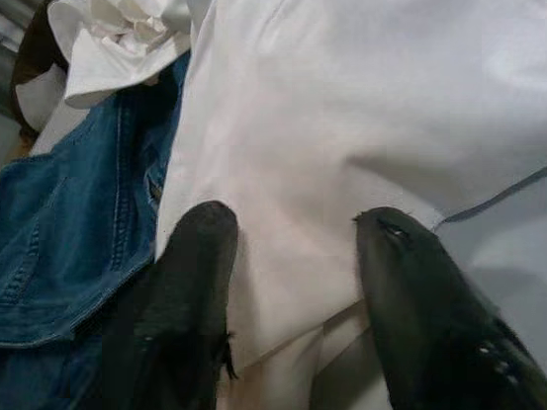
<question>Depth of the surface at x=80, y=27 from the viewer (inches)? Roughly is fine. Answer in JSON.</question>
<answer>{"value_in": 11}</answer>
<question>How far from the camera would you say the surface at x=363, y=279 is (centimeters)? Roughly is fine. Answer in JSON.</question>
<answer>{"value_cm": 10}</answer>
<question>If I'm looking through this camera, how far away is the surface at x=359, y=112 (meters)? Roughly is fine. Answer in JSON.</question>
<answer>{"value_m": 0.10}</answer>
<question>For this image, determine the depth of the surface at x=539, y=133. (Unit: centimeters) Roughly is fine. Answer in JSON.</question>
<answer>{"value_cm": 9}</answer>
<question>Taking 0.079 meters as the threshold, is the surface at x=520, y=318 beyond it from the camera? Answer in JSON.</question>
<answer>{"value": true}</answer>
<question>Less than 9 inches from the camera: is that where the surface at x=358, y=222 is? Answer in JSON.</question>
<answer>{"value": true}</answer>
